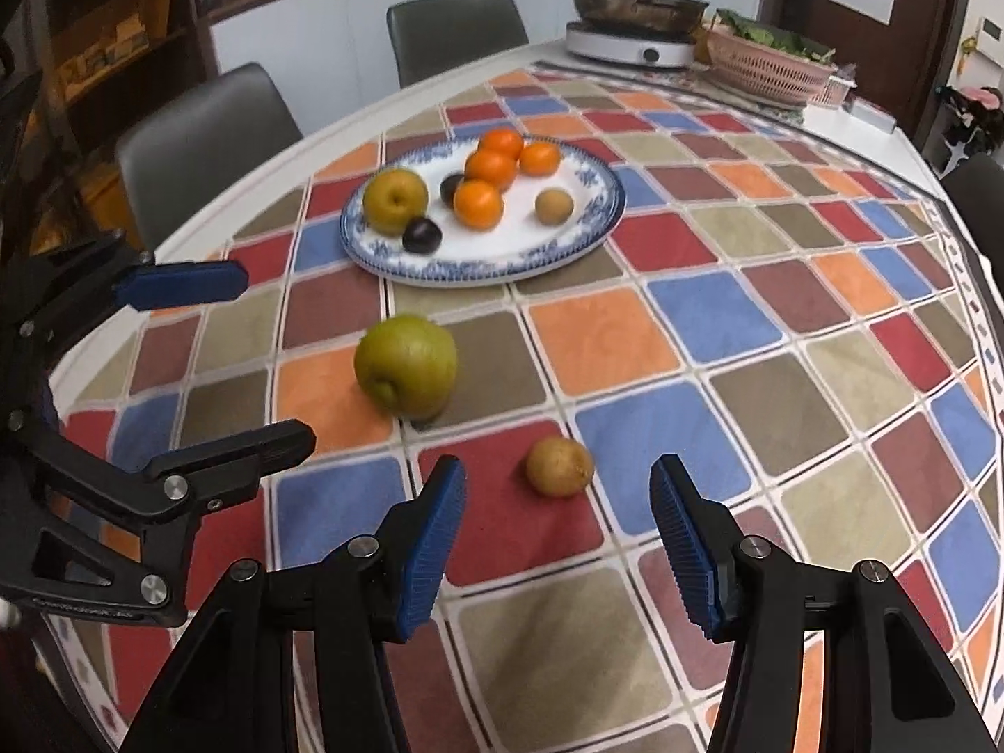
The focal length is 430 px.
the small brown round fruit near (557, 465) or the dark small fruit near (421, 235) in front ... small brown round fruit
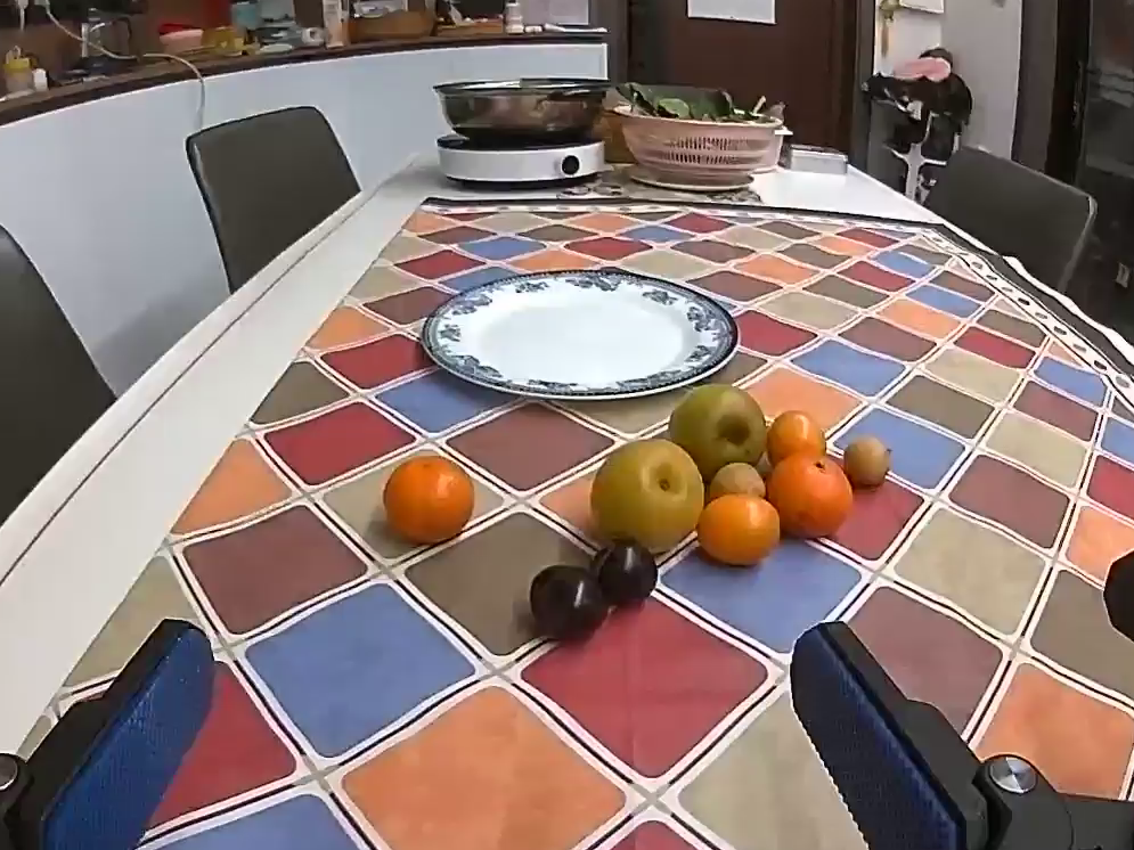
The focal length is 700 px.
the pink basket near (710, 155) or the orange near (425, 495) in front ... orange
